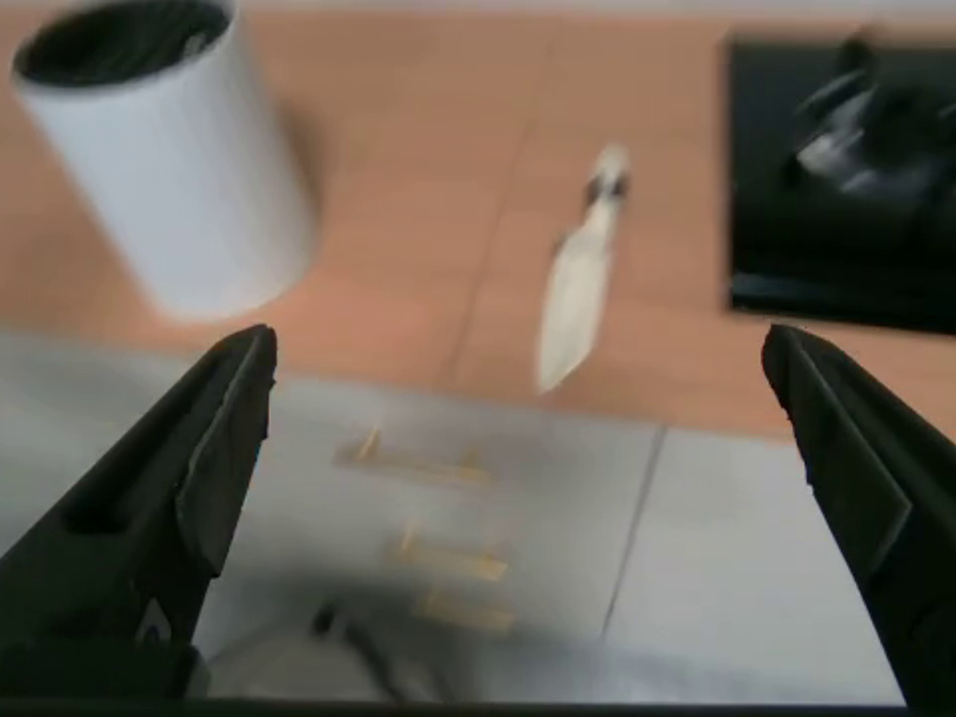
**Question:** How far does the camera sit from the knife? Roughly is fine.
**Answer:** approximately 0.47 meters

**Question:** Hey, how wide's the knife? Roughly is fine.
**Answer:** approximately 0.04 meters

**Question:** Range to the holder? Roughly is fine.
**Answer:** approximately 0.42 meters

